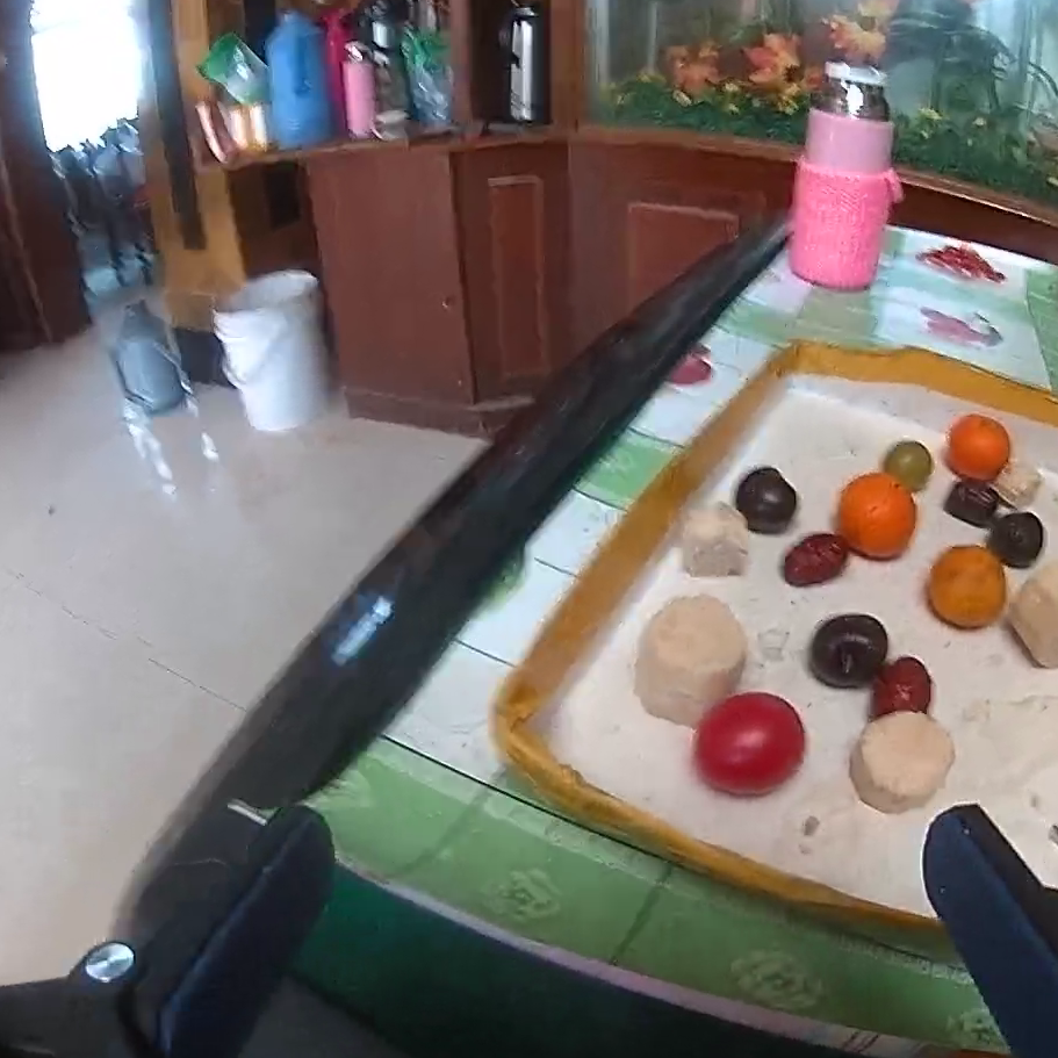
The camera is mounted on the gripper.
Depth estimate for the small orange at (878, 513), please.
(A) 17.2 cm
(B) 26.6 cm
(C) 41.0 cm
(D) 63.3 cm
B
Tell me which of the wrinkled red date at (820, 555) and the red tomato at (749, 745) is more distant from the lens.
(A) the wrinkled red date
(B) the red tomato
A
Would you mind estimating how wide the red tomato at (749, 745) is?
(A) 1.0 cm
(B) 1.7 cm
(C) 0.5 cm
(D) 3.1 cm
D
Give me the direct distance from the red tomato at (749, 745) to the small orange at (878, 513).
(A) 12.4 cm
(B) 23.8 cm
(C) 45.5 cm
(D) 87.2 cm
A
